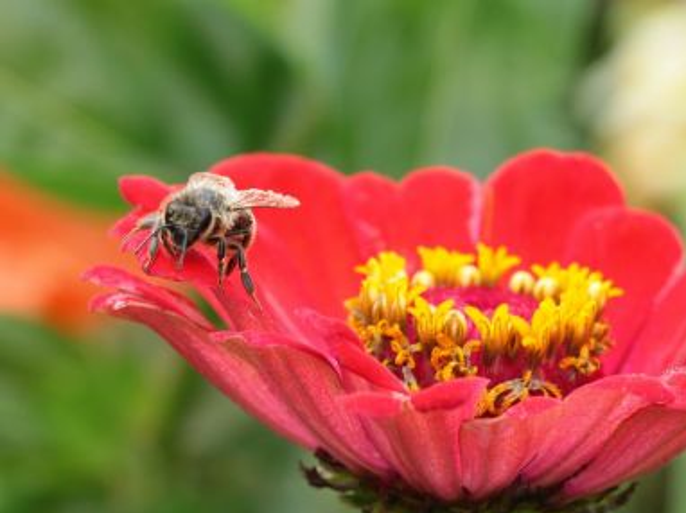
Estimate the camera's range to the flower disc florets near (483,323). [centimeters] 19.1 cm
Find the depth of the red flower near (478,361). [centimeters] 19.1 cm
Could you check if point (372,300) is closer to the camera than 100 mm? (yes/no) no
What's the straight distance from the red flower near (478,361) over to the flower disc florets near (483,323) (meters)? 0.003 m
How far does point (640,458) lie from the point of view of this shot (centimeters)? 17.4 cm
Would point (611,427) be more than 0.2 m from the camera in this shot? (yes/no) no
